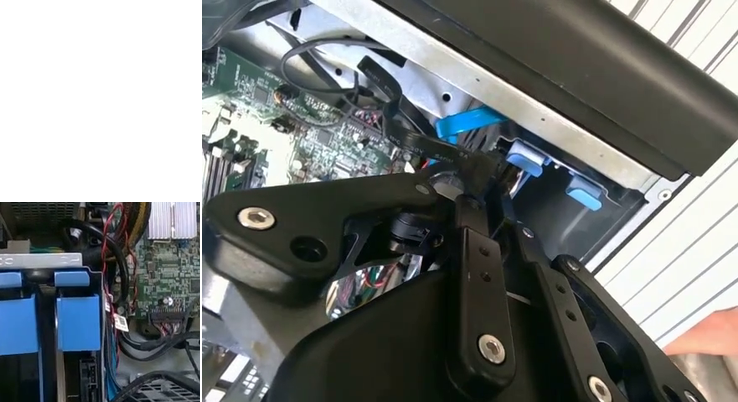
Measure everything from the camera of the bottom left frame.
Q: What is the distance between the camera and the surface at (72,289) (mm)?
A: 163mm.
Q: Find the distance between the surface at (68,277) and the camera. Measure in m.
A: 0.157m.
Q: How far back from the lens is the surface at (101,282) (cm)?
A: 16.4cm.
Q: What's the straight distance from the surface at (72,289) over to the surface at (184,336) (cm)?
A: 17.6cm.
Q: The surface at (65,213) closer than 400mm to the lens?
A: Yes.
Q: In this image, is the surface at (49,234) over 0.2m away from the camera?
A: Yes.
